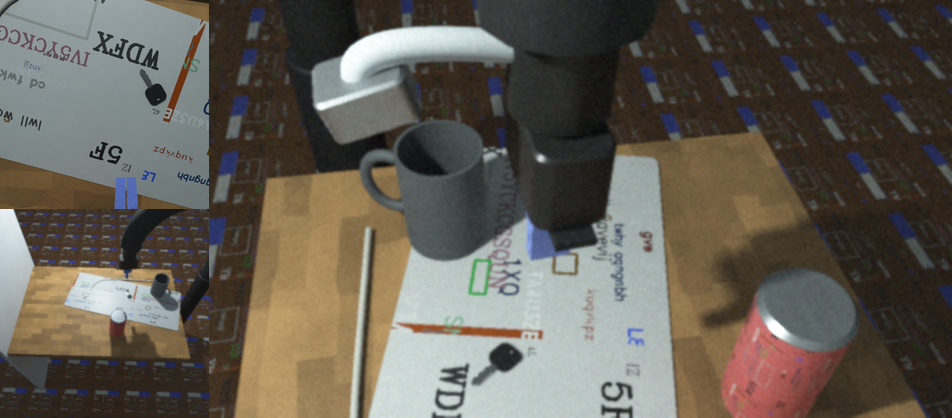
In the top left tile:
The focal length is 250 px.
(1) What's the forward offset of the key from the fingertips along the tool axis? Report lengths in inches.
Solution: 6.4 inches
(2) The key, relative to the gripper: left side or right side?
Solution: right
